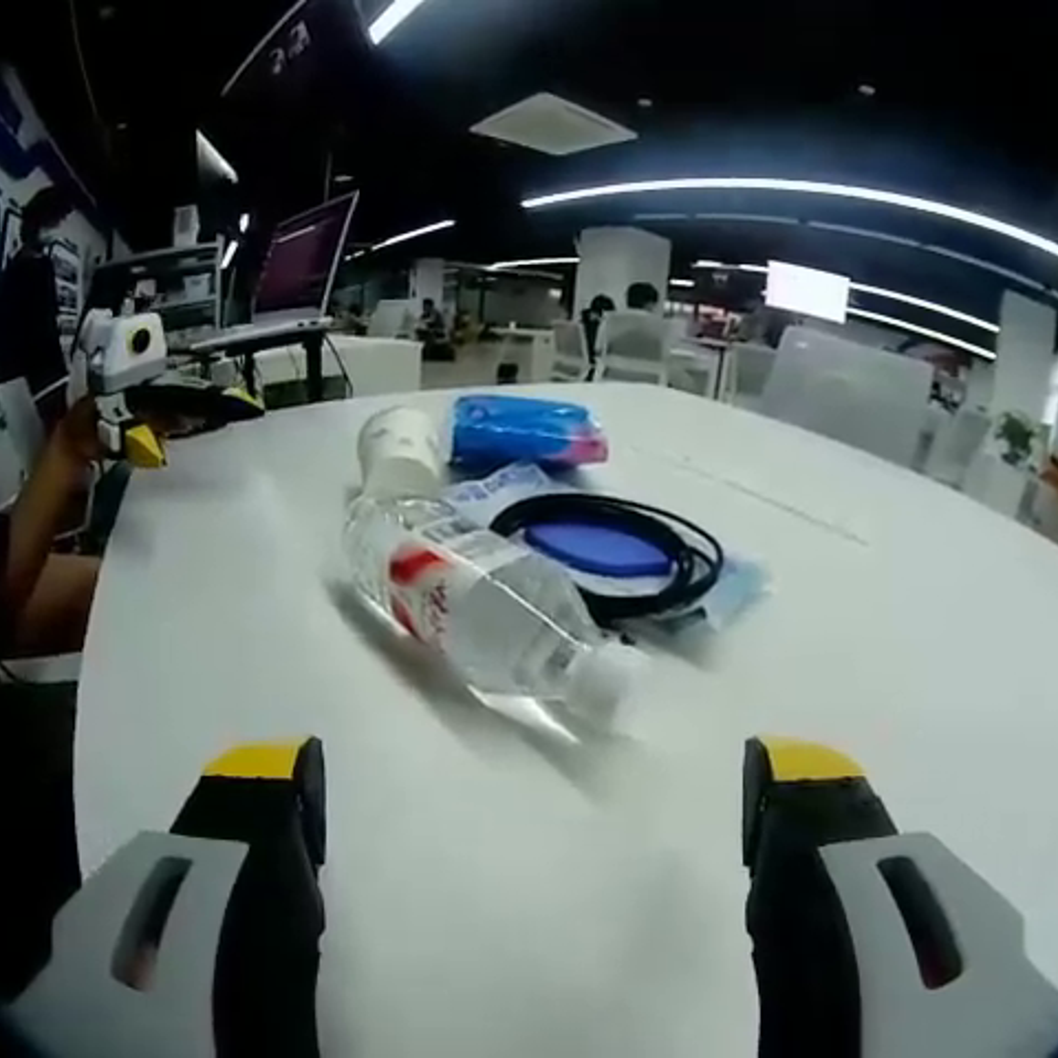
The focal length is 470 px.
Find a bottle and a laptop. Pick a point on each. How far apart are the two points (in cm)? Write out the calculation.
Bottle: pixel (486, 600), depth ≈ 17.4 cm
Laptop: pixel (294, 285), depth ≈ 71.4 cm
Offset in the image plane ≈ 65.4 cm
Depth offset = 71.4 − 17.4 = 54.0 cm
Total distance = √(offset in the image plane² + depth offset²) = √(65.4² + 54.0²) = 84.8 cm
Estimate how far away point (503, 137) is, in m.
2.598
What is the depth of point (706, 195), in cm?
360.1
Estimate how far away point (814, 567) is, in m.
0.315
